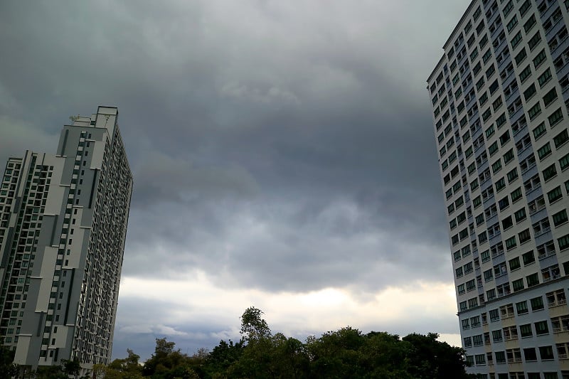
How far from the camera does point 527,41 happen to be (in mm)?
66750

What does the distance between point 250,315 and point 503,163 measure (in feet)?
182

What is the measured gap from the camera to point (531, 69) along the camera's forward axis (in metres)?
65.4

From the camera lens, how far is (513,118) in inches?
2734

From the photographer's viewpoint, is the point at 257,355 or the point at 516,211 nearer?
the point at 257,355

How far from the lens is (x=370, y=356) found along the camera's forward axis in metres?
34.9

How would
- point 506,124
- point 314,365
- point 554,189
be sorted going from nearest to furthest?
point 314,365, point 554,189, point 506,124

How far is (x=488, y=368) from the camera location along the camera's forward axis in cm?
7175

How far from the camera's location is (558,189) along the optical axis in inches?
2296

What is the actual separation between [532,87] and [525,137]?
7.56m

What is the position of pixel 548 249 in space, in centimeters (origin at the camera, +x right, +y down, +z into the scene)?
(3670, 832, 5947)

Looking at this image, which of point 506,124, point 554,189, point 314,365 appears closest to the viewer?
point 314,365

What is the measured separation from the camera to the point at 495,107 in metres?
75.0

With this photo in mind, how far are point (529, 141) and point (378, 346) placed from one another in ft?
153

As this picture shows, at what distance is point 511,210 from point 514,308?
49.8ft

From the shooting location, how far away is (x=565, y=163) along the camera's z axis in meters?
57.4

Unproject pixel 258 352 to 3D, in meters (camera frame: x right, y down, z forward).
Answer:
(-1.97, 12.38, 32.47)

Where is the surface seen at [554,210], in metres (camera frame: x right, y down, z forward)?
(37.06, 2.93, 58.62)

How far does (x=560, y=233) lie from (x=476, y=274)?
24143mm

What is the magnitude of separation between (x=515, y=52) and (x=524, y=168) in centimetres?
1925

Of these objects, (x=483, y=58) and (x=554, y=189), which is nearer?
(x=554, y=189)

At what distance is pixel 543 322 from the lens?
5856 cm

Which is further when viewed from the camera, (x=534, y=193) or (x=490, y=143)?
(x=490, y=143)
